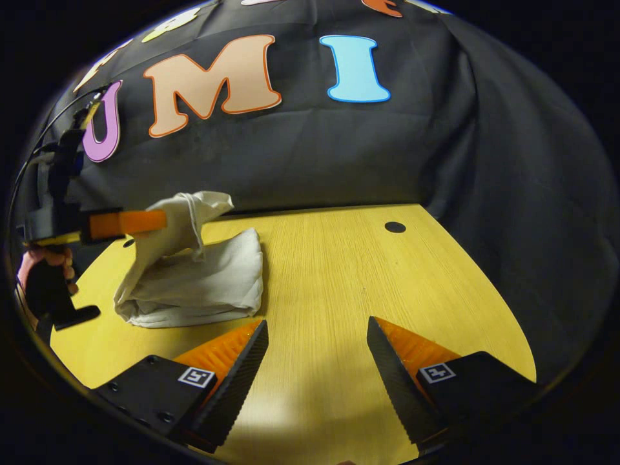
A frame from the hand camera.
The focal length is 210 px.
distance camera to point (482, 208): 52.8 centimeters
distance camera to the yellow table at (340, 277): 37.5 centimeters
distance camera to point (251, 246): 41.5 centimeters
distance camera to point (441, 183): 56.8 centimeters
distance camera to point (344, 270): 39.2 centimeters
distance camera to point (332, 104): 43.2 centimeters
